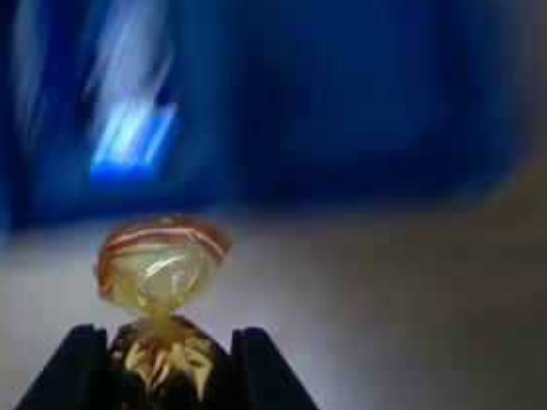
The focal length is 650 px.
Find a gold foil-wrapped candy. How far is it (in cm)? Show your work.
Position in the image: (162, 267)
Opposite edges: (111, 347), (219, 347)
Span in pixels = 219 - 111 = 108 px
Physical span: about 1.4 cm
Depth = focal length * physical span / span in pixels = 650 * 1.4 / 108 = 8.4 cm
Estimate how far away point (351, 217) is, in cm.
28.0
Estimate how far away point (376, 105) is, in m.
0.28
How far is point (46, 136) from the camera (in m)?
0.27
